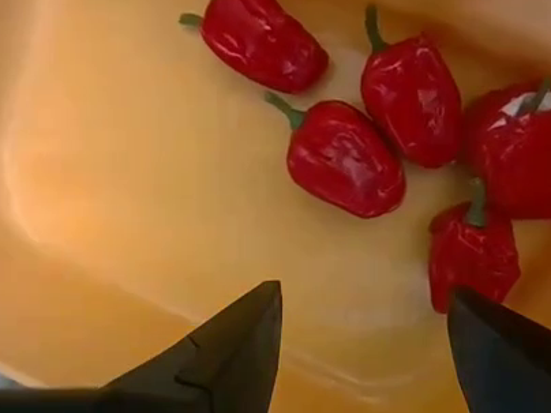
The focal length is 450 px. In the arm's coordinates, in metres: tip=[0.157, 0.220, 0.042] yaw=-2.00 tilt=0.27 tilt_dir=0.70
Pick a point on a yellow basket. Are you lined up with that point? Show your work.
Yellow basket: pixel (94, 181)
Going straight down, the gripper lands at: (388, 250)
Gap right in the image ≈ -0.108 m
Gap up in the image ≈ 0.019 m
Image right, in the arm's axes = (cos(yaw), sin(yaw)) = (cos(-2.00), sin(-2.00)) = (-0.416, -0.909)
Image up, in the arm's axes = (-sin(yaw), cos(yaw)) = (0.909, -0.416)
Move = gap right · image right + gap up · image up = -0.108 · (-0.416, -0.909) + 0.019 · (0.909, -0.416) = (0.062, 0.090) m
Target = tip + move = (0.157, 0.220) + (0.062, 0.090) = (0.219, 0.310) m
Length of the move = √(0.062² + 0.090²) = 0.109 m
Lined up (within 0.02 m)? 0.109 ≥ 0.02, so no
